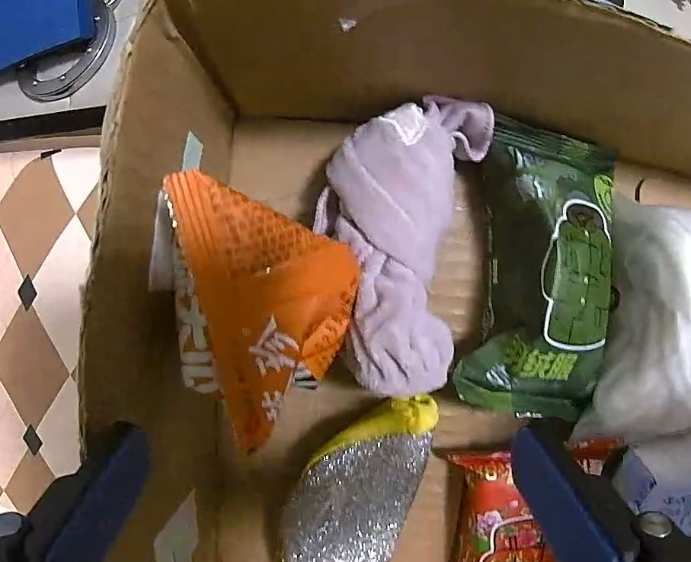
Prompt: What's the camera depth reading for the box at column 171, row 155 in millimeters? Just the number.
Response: 130

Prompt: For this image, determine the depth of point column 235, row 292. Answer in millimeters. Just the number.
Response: 117

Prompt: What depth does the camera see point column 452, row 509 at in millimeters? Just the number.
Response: 201

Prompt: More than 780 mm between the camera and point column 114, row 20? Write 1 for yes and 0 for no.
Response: 0

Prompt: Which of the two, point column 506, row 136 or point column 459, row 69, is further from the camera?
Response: point column 506, row 136

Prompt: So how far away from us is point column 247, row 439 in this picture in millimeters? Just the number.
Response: 127

